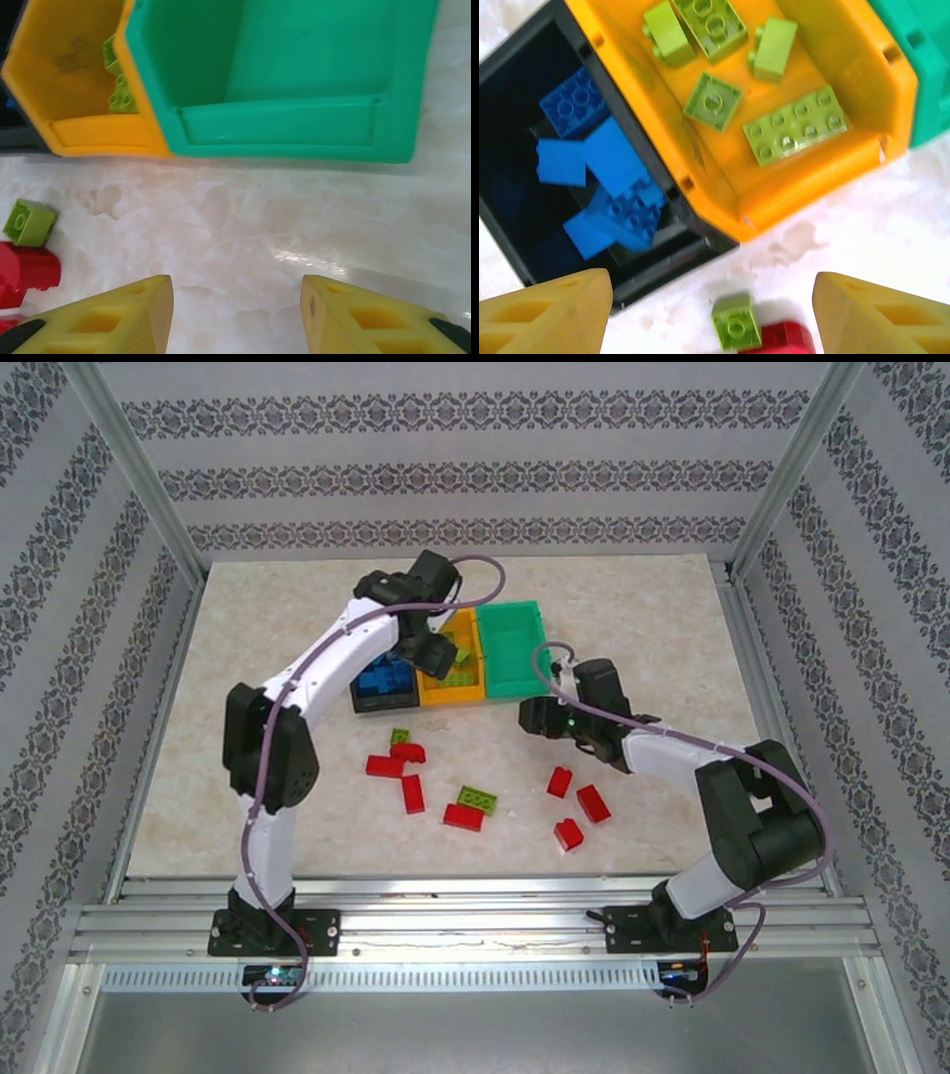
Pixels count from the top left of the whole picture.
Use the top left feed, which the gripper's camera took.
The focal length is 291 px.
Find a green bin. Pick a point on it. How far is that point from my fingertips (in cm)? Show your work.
Where the fingertips would meet: at (237, 289), depth: about 9.3 cm
Green bin: at (294, 125), depth: about 12.8 cm
Ahead = object depth - fingertip depth = 12.8 - 9.3 = 3.5 cm
Right of the fingertips: about 2.5 cm
Down from the fingertips: about -5.9 cm
Distance = sqrt(ahead^2 + right^2 + down^2) = sqrt(3.5^2 + 2.5^2 + (-5.9)^2) = 7.3 cm
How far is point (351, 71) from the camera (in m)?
0.160
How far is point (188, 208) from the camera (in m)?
0.192
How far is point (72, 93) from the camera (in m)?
0.234
